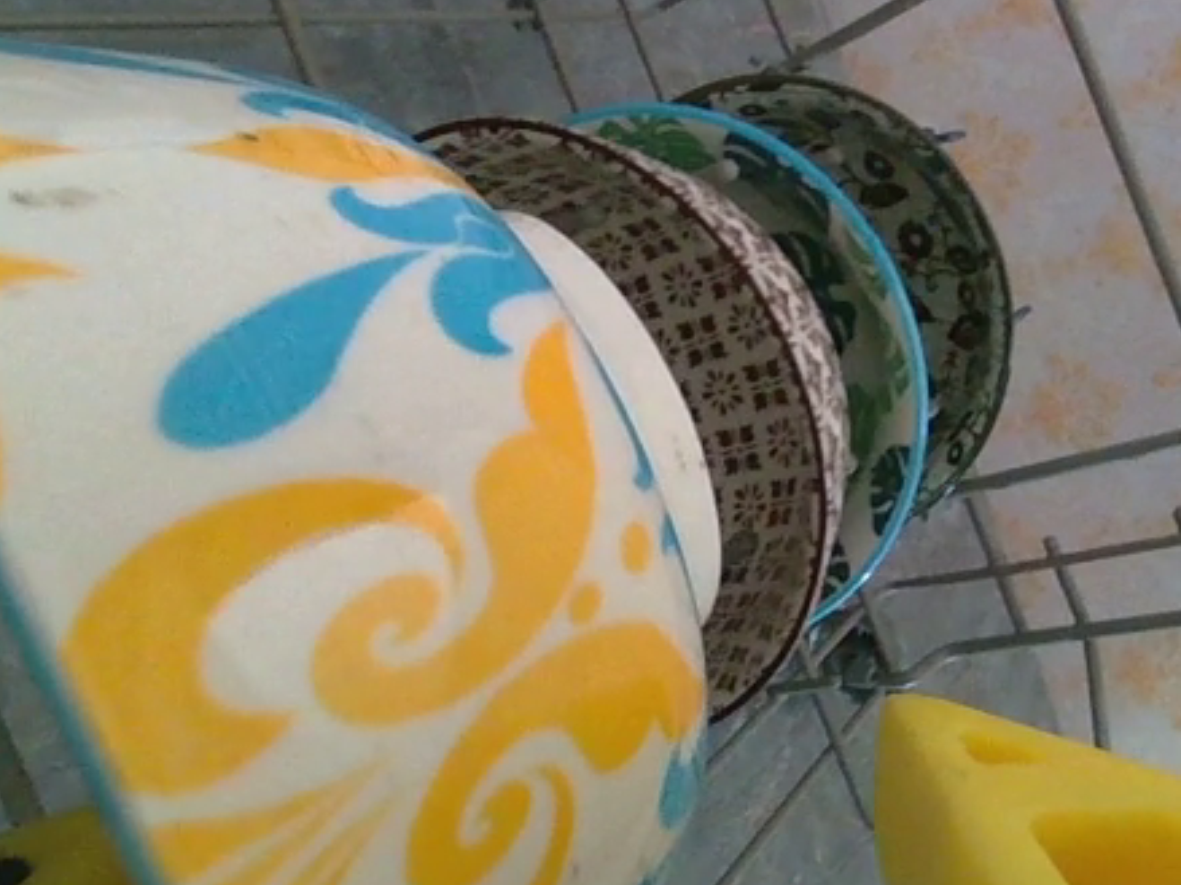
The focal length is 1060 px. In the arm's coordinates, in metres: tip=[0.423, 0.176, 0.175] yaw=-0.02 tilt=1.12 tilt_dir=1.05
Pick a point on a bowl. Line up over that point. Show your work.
Bowl: at (399, 724)
Going straight down, the gripper lands at: (72, 806)
Gap right in the image ≈ -0.037 m (measured parallel to the ground, though from here the point appears right of the landing spot)
Gap up in the image ≈ -0.002 m
Image right, in the arm's axes = (cos(yaw), sin(yaw)) = (cos(-0.02), sin(-0.02)) = (1.000, -0.020)
Image up, in the arm's axes = (-sin(yaw), cos(yaw)) = (0.020, 1.000)
Move = gap right · image right + gap up · image up = -0.037 · (1.000, -0.020) + (-0.002) · (0.020, 1.000) = (-0.037, -0.001) m
Target = tip + move = (0.423, 0.176) + (-0.037, -0.001) = (0.386, 0.175) m
Length of the move = √((-0.037)² + (-0.001)²) = 0.037 m
Lined up before the move (within 0.02 m)? 0.037 ≥ 0.02, so no
